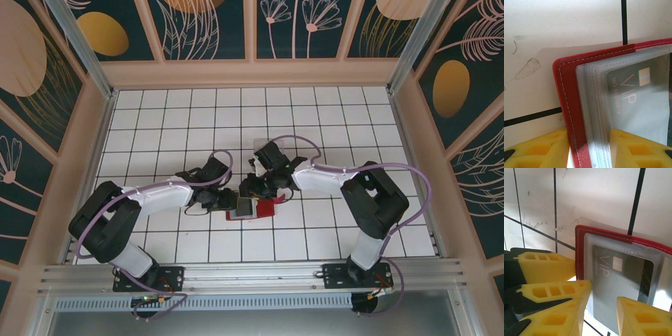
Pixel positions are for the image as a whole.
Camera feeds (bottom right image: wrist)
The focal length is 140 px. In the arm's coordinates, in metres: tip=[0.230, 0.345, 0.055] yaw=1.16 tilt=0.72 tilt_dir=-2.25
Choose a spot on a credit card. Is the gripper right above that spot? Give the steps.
Credit card: pixel (625, 276)
Going straight down, the gripper lands at: (622, 287)
Gap right in the image ≈ 0.002 m
Gap up in the image ≈ 0.010 m
Image right, in the arm's axes = (cos(yaw), sin(yaw)) = (cos(1.16), sin(1.16)) = (0.399, 0.917)
Image up, in the arm's axes = (-sin(yaw), cos(yaw)) = (-0.917, 0.399)
Move = gap right · image right + gap up · image up = 0.002 · (0.399, 0.917) + 0.010 · (-0.917, 0.399) = (-0.008, 0.006) m
Target = tip + move = (0.230, 0.345) + (-0.008, 0.006) = (0.222, 0.351) m
Length of the move = √((-0.008)² + 0.006²) = 0.010 m
Lined up (within 0.02 m)? 0.010 < 0.02, so yes
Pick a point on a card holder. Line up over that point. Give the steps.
Card holder: pixel (580, 248)
Going straight down, the gripper lands at: (622, 287)
Gap right in the image ≈ -0.050 m
Gap up in the image ≈ 0.025 m
Image right, in the arm's axes = (cos(yaw), sin(yaw)) = (cos(1.16), sin(1.16)) = (0.399, 0.917)
Image up, in the arm's axes = (-sin(yaw), cos(yaw)) = (-0.917, 0.399)
Move = gap right · image right + gap up · image up = -0.050 · (0.399, 0.917) + 0.025 · (-0.917, 0.399) = (-0.043, -0.036) m
Target = tip + move = (0.230, 0.345) + (-0.043, -0.036) = (0.187, 0.309) m
Length of the move = √((-0.043)² + (-0.036)²) = 0.056 m
Lined up already (within 0.02 m)? 0.056 ≥ 0.02, so no
